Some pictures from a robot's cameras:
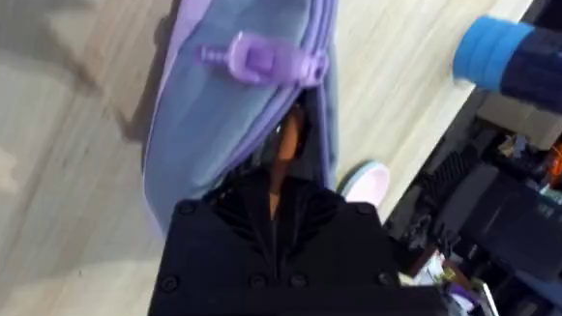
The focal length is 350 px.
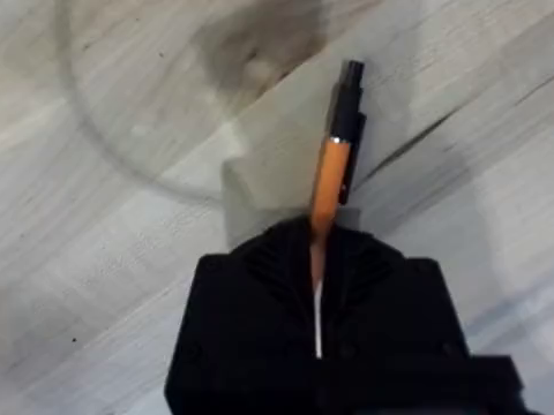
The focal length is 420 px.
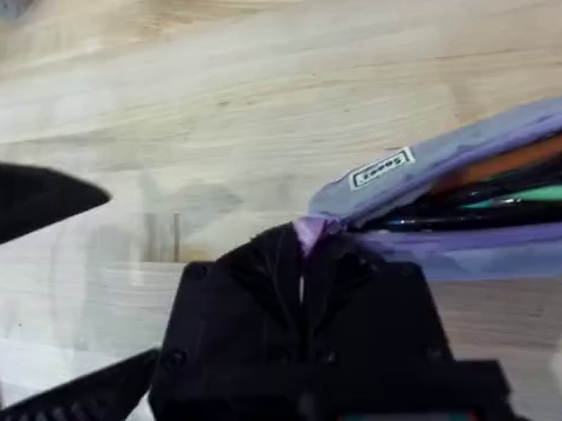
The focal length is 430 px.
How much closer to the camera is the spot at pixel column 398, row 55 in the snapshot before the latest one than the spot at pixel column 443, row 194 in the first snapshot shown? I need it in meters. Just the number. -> 1.88
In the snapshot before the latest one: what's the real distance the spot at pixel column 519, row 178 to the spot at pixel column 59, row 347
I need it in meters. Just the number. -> 0.25
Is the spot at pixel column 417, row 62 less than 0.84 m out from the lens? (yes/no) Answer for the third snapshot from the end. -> Yes
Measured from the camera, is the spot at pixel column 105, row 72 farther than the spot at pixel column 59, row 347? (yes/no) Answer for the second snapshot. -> No
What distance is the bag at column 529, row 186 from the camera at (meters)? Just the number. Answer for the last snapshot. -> 0.22
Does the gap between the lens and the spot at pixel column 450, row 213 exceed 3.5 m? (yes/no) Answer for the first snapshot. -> No
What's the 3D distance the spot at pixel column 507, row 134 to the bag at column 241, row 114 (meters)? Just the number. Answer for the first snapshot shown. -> 3.40
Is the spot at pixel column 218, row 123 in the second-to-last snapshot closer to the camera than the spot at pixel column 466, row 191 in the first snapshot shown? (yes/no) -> Yes
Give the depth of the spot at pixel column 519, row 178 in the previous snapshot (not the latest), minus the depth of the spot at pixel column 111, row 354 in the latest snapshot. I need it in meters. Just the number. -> -0.23
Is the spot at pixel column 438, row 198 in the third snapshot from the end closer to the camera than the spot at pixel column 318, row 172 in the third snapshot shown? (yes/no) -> No
